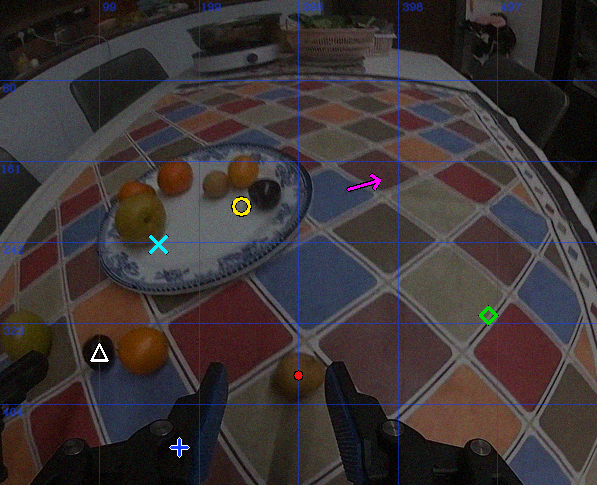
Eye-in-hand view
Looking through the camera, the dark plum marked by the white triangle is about 16.6 centimeters away.
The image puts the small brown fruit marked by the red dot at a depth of 15.2 centimeters.
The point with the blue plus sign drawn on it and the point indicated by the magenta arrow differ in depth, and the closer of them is the point with the blue plus sign drawn on it.
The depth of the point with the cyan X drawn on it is 25.8 centimeters.
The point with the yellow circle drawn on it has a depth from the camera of 28.6 centimeters.
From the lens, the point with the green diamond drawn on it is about 19.3 centimeters away.
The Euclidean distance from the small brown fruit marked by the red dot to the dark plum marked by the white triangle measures 13.8 centimeters.
